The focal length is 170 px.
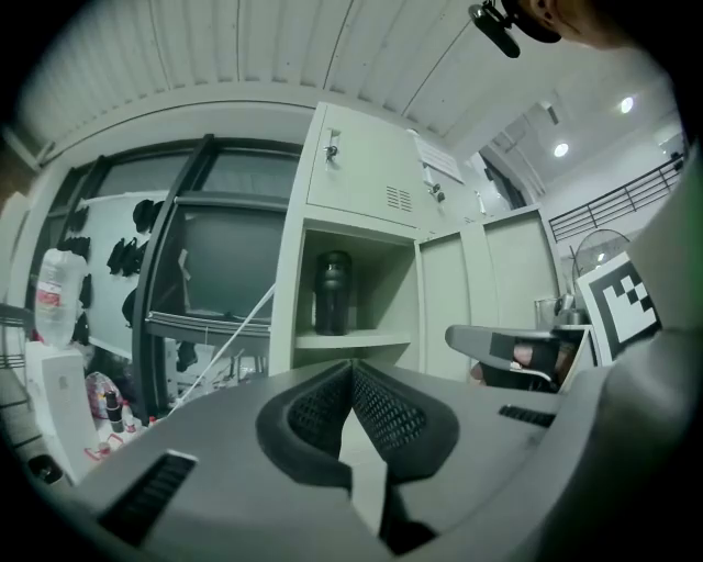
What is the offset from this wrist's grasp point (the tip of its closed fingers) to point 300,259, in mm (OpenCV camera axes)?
(-96, -88, 169)

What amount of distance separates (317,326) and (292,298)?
0.135 metres

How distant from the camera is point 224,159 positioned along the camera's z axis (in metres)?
1.122

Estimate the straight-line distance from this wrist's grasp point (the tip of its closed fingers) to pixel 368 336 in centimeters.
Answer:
24.4

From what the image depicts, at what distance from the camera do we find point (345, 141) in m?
0.371

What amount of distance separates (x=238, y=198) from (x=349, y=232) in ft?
3.559

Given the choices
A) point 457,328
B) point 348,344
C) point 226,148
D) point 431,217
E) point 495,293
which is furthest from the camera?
point 226,148

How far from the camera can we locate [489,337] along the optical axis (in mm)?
96

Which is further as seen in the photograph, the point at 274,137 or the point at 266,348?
the point at 274,137

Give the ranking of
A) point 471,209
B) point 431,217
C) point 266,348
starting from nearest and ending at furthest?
point 431,217 → point 471,209 → point 266,348

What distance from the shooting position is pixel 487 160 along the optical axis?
300.5 centimetres

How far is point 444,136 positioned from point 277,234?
6.771 ft

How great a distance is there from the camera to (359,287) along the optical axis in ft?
2.364

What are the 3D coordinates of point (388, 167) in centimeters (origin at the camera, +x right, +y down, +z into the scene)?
(10.0, -30.6, 39.7)

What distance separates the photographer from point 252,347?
2.806ft

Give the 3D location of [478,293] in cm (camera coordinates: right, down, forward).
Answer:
(22.4, 2.5, 25.2)

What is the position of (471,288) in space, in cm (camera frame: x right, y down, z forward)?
(21.8, 1.6, 26.3)

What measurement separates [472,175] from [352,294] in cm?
81.0

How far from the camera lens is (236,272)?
38.69 inches

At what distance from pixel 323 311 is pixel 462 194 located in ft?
2.064

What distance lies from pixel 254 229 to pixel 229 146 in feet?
3.409

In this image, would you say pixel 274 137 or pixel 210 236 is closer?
pixel 210 236

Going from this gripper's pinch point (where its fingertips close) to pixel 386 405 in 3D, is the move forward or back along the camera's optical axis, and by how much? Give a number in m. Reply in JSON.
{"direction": "back", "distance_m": 0.038}

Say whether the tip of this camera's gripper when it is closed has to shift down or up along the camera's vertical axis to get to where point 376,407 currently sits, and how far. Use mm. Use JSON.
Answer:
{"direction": "down", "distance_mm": 18}

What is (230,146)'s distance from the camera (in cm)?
110.1

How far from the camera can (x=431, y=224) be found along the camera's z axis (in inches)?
15.66
